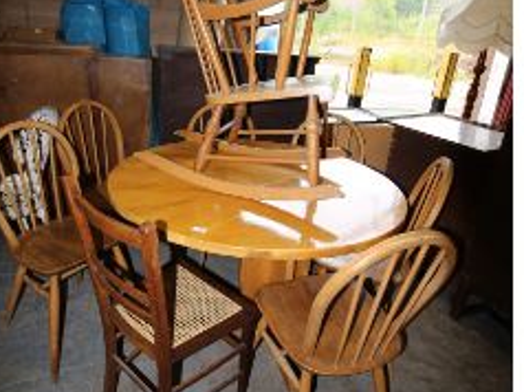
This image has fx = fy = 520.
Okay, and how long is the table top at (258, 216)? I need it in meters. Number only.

1.02

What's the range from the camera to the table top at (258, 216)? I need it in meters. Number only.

1.78

